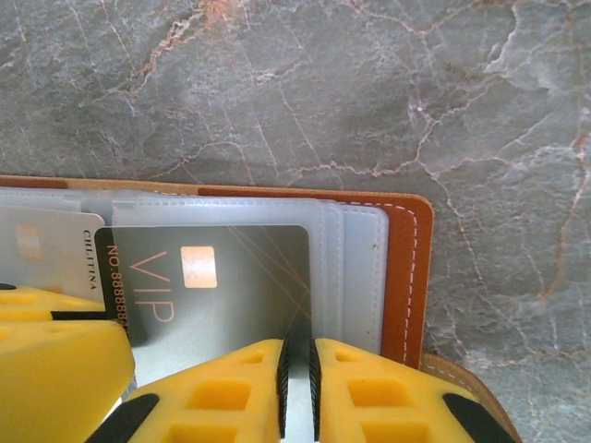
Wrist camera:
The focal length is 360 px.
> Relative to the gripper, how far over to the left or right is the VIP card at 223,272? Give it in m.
0.019 meters to the left
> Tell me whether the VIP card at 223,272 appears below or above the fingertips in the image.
above
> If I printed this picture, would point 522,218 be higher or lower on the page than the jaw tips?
higher
